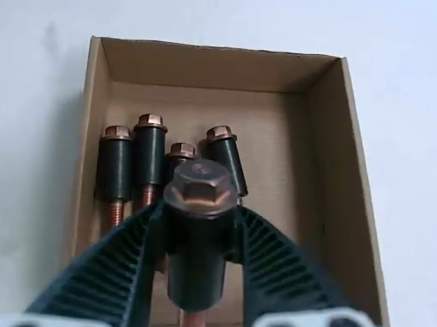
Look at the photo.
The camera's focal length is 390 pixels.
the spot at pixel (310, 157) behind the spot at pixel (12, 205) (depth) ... 0.04 m
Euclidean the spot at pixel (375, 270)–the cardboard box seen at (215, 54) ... 0.14 m
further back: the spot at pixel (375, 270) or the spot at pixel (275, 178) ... the spot at pixel (275, 178)
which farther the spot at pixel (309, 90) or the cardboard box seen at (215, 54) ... the spot at pixel (309, 90)
